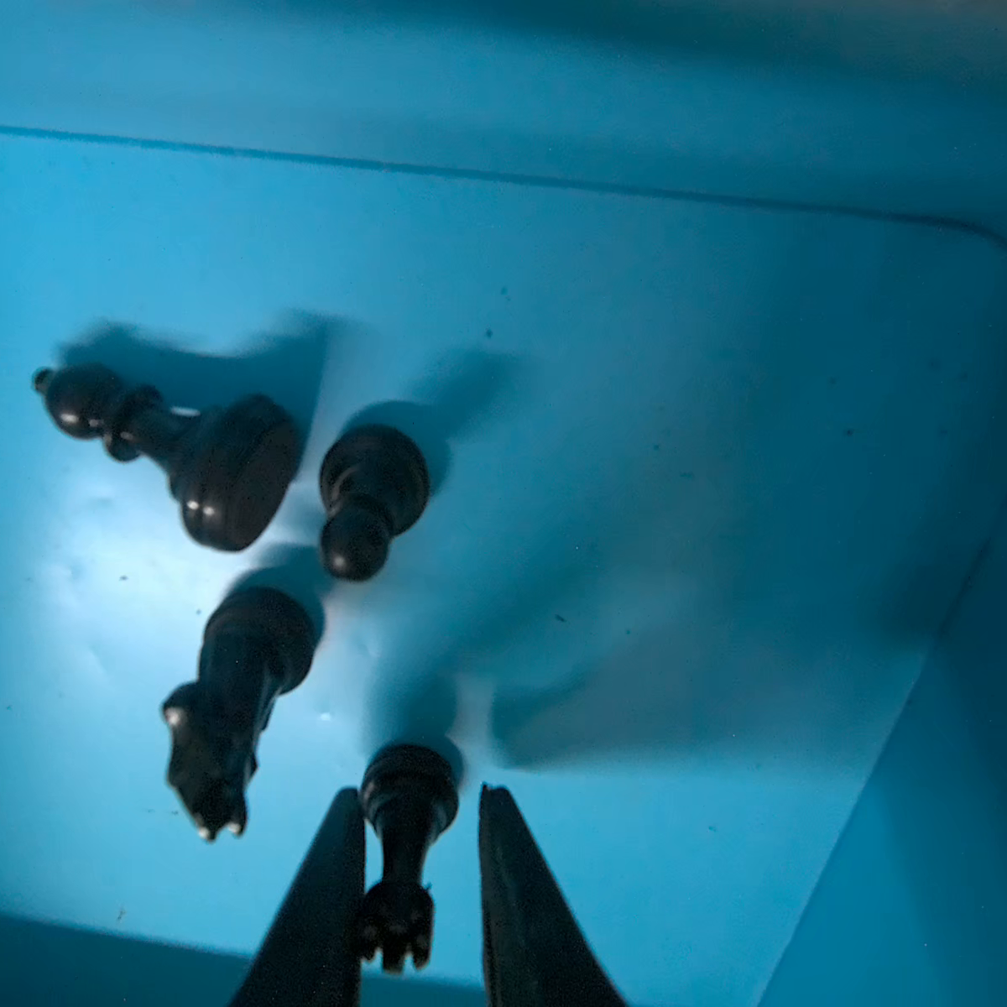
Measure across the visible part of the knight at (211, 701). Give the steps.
Physical size ≈ 1.4 cm
Endpoints: (177, 688), (268, 724)
Size in pixels = sqrt((268 - 177)^2 + (724 - 688)^2) = 98 px
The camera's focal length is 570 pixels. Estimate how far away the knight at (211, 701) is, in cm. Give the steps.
Distance from the camera = focal length * physical size / size in pixels = 570 * 1.4 / 98 = 8.1 cm
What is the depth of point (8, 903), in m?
0.126
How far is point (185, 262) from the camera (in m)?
0.074
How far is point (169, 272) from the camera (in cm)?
7.5
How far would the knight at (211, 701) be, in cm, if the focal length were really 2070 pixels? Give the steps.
Distance from the camera = focal length * physical size / size in pixels = 2070 * 1.4 / 98 = 29.6 cm
